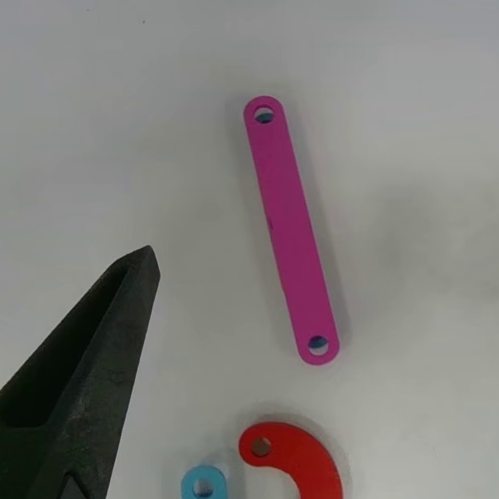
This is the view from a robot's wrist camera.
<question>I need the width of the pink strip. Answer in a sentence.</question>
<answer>The true width of the pink strip is 0.8 in.</answer>
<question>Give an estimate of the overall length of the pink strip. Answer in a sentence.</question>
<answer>A ruler laid along the pink strip would read about 5.2 in.</answer>
